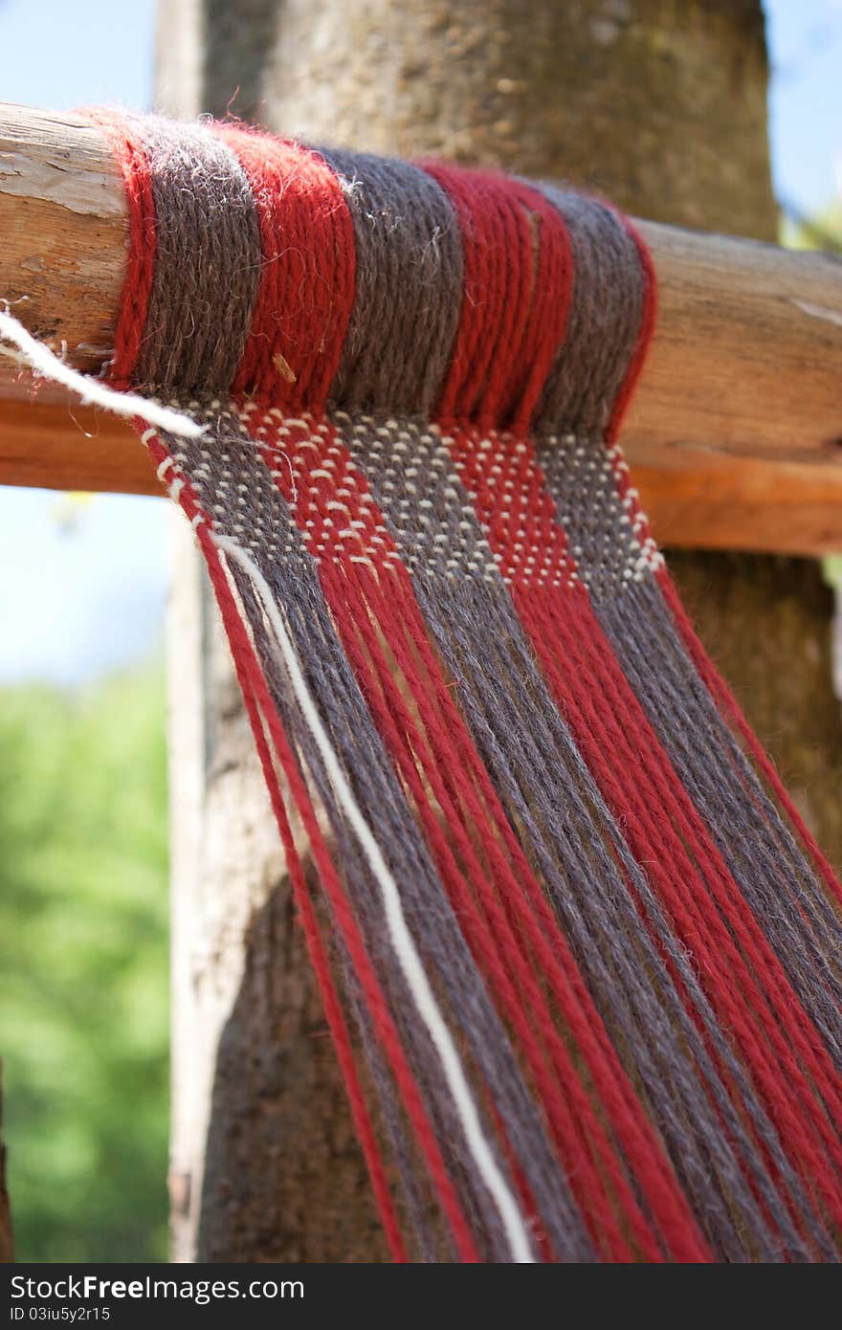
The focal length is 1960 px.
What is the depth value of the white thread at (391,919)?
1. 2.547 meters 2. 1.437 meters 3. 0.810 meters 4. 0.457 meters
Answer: 4
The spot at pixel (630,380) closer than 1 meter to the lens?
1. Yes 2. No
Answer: 1
